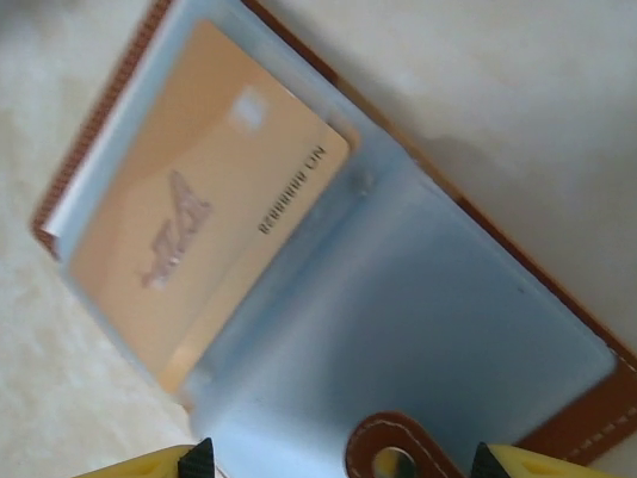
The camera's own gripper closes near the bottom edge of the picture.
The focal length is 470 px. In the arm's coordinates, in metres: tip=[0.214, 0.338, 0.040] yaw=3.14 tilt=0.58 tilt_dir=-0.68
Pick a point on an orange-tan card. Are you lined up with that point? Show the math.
Orange-tan card: pixel (201, 203)
Where the gripper would land: (365, 445)
Gap right in the picture ~ -0.047 m
Gap up in the picture ~ 0.055 m
Picture right, in the arm's axes = (cos(yaw), sin(yaw)) = (cos(3.14), sin(3.14)) = (-1.000, 0.002)
Picture up, in the arm's axes = (-sin(yaw), cos(yaw)) = (-0.002, -1.000)
Move = gap right * picture right + gap up * picture up = -0.047 * (-1.000, 0.002) + 0.055 * (-0.002, -1.000) = (0.047, -0.055) m
New position = tip + move = (0.214, 0.338) + (0.047, -0.055) = (0.261, 0.283) m
Length of the move = sqrt(0.047**2 + (-0.055)**2) = 0.072 m
Lined up (within 0.02 m)? 0.072 >= 0.02, so no
